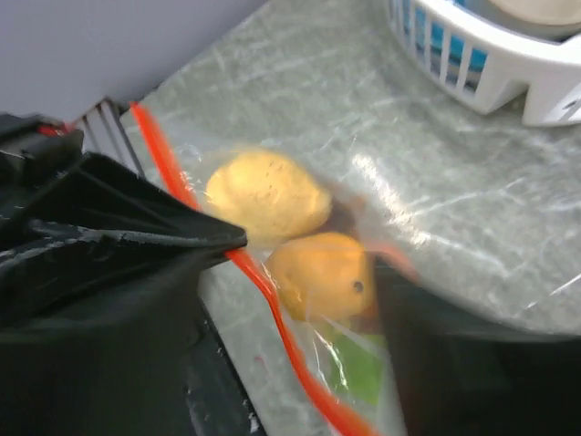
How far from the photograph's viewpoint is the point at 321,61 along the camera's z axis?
46.5cm

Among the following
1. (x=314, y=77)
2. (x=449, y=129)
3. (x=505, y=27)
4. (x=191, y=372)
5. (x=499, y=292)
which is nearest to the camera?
(x=505, y=27)

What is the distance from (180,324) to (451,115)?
1.278 ft

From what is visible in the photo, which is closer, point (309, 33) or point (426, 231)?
point (426, 231)

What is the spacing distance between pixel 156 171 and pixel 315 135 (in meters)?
0.232

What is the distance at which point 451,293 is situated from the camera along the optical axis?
370mm

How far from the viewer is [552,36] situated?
0.963 ft

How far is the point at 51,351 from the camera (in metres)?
0.061

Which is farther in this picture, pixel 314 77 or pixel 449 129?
pixel 314 77

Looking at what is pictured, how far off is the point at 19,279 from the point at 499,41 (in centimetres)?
30.2

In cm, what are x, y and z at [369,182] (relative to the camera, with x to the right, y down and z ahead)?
(9.3, -4.1, 41.7)

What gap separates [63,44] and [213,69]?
18.9 cm

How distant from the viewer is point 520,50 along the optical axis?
242 millimetres

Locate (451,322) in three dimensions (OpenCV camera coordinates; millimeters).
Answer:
(35, 23, 77)

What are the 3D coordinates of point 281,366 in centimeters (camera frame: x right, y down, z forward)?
(-1.0, 16.8, 40.7)

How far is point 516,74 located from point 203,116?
376mm

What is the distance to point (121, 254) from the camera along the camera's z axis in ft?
0.403

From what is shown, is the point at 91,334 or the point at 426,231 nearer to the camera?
the point at 91,334

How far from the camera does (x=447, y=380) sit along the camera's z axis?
7.3 centimetres

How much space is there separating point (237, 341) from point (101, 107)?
0.415m

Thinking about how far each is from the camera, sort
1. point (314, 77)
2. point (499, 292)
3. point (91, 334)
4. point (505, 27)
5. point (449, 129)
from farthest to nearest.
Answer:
point (314, 77)
point (449, 129)
point (499, 292)
point (505, 27)
point (91, 334)

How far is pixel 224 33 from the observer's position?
54.9 cm

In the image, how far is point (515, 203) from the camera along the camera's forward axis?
0.368 metres
